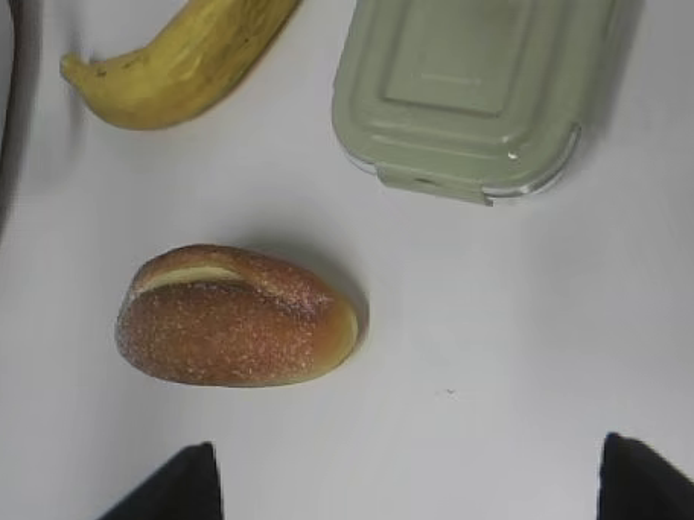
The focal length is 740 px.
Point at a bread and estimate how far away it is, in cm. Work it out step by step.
Position in the image: (213, 315)
Endpoints: (122, 309), (357, 324)
Size in the image = √((357 − 122)² + (324 − 309)²) = 235 px
Physical size ≈ 10.5 cm
Depth = focal length × physical size ÷ size in the image = 740 × 10.5 ÷ 235 = 33.1 cm
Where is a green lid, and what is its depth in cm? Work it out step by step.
Position in the image: (463, 95)
Endpoints: (334, 101), (589, 101)
Size in the image = 589 − 334 = 255 px
Physical size ≈ 10.1 cm
Depth = focal length × physical size ÷ size in the image = 740 × 10.1 ÷ 255 = 29.3 cm
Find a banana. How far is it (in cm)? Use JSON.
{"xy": [165, 82], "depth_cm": 36.6}
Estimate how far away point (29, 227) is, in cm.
43.1
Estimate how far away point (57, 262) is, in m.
0.420
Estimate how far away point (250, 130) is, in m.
0.385
